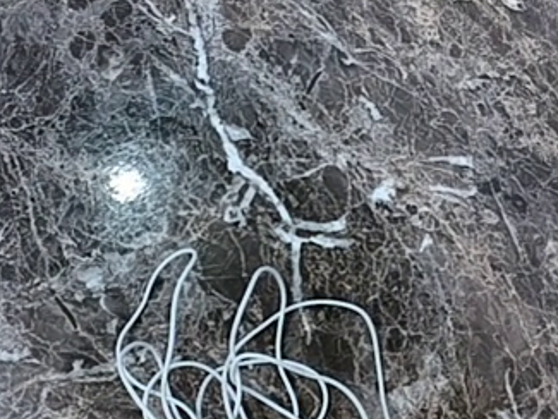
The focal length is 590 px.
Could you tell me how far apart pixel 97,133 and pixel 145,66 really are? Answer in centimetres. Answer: I'd say 4.5 centimetres.
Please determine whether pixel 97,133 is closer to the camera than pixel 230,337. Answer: nope
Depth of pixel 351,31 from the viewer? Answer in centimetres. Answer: Roughly 31.2 centimetres from the viewpoint.
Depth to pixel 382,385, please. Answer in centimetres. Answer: That's 23.4 centimetres.
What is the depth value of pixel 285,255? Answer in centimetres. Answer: I'd say 25.7 centimetres.
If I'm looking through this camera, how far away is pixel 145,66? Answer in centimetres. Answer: 29.5 centimetres or so.
